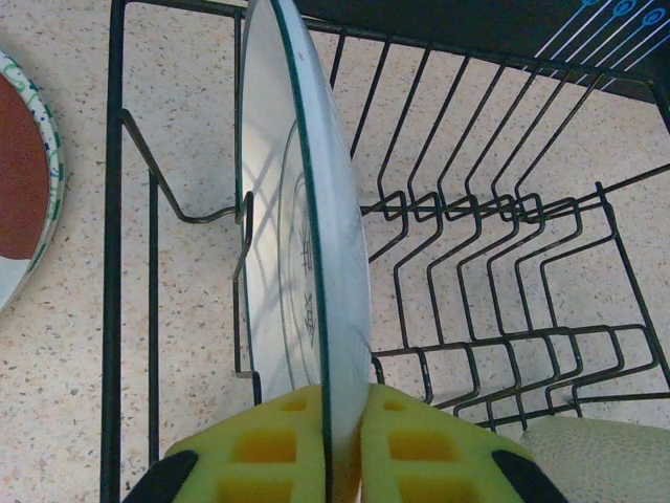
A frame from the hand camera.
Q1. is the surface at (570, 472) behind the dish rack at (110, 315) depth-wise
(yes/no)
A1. yes

